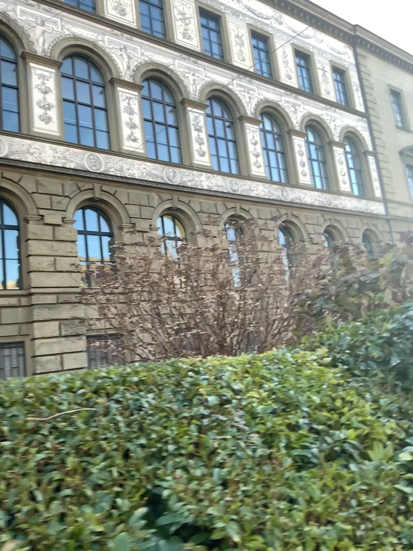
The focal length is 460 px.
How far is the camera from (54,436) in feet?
4.49

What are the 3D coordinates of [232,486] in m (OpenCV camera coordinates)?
(0.08, 0.61, 1.28)

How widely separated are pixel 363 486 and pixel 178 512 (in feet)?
2.05

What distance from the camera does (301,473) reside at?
1.40m

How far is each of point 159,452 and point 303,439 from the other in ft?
1.77

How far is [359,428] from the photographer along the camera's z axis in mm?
1769

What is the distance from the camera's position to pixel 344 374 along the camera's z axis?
7.48ft

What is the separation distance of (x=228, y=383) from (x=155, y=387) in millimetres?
323

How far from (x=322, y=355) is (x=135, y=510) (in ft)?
5.21

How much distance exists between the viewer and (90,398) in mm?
1650

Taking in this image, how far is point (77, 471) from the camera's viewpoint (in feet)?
4.04

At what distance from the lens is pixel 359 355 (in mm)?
2436

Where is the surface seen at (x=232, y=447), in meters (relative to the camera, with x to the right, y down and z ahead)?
(0.09, 0.58, 1.48)

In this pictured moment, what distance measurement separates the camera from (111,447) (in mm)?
1368

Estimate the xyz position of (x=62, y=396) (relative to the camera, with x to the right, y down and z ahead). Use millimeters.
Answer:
(-510, 450, 1623)

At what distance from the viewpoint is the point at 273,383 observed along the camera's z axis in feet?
6.59
